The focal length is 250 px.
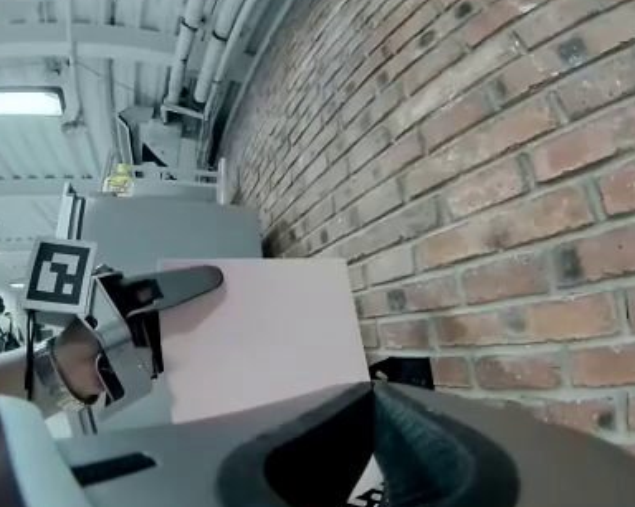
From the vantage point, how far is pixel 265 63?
43.22 inches

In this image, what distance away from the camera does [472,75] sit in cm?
26.3

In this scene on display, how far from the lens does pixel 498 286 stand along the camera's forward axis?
0.806ft

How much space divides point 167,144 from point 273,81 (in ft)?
4.15

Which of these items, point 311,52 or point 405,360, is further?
point 311,52

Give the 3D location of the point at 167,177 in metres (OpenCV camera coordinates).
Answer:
(-0.830, -0.412, 1.304)

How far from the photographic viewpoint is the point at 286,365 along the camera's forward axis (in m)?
0.26

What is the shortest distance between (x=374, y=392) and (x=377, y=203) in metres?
0.38

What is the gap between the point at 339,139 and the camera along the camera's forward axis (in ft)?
1.75

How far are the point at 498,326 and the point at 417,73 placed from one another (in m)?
0.41

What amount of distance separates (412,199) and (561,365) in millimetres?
305

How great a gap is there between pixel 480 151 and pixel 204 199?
134.5 cm

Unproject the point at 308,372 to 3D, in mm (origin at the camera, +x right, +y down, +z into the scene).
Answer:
(-14, 133, 267)

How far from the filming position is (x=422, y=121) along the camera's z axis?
34.2 cm

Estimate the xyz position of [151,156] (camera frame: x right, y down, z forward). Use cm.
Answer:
(-125.6, -71.6, 171.2)

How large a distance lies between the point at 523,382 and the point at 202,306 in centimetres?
37.5

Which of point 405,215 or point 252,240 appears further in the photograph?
point 252,240

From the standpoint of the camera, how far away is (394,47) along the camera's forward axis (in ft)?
1.27

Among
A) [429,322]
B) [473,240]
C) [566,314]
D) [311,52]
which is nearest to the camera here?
[566,314]

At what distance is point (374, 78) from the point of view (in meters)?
0.43

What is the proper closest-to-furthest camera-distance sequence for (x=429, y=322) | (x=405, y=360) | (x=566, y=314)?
(x=566, y=314) → (x=429, y=322) → (x=405, y=360)

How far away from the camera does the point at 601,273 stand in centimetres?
14.6

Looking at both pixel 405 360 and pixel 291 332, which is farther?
pixel 405 360
